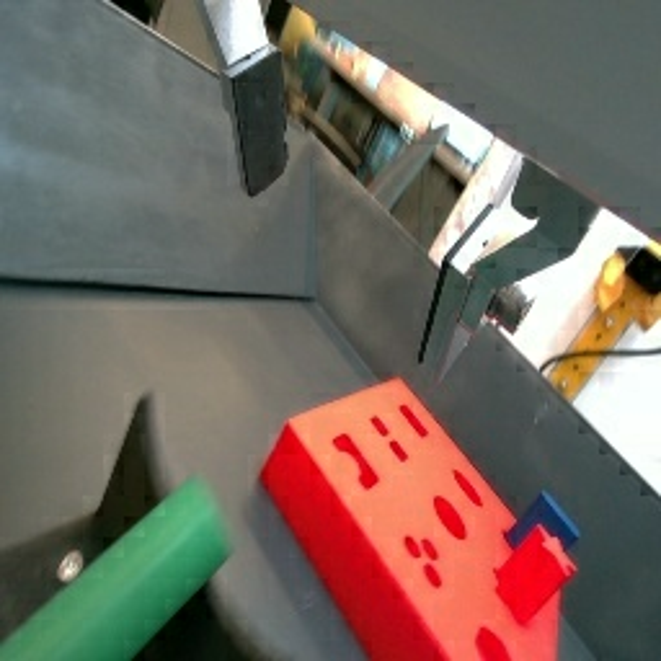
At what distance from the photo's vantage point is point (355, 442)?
1.133ft

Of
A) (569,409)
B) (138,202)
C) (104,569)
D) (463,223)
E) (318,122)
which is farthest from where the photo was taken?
(318,122)

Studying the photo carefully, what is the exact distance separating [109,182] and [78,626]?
0.312 metres

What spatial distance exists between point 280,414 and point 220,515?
0.412ft

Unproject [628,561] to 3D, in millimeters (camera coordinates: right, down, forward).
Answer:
(341, 193, 445)

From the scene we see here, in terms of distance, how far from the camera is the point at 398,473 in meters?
0.355

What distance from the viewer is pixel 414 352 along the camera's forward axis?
0.572 m

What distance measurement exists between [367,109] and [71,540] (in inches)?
87.52

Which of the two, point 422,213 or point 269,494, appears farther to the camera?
point 422,213

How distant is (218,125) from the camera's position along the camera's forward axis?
1.624 ft

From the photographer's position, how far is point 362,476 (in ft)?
1.116

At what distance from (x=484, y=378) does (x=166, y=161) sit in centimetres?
43.4

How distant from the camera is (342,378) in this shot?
0.529 meters

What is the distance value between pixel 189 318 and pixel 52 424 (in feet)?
0.570

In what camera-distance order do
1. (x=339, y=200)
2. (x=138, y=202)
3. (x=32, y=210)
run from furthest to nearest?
(x=339, y=200), (x=138, y=202), (x=32, y=210)

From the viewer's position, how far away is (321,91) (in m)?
2.323

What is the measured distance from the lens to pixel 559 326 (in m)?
0.559

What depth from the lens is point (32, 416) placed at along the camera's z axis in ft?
0.812

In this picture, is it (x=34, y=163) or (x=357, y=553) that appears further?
(x=34, y=163)

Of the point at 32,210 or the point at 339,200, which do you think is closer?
the point at 32,210

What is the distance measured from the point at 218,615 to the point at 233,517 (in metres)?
0.116

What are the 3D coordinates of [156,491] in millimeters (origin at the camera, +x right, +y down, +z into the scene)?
(-82, 60, 197)

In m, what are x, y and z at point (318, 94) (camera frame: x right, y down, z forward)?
(-0.024, -1.030, 2.331)
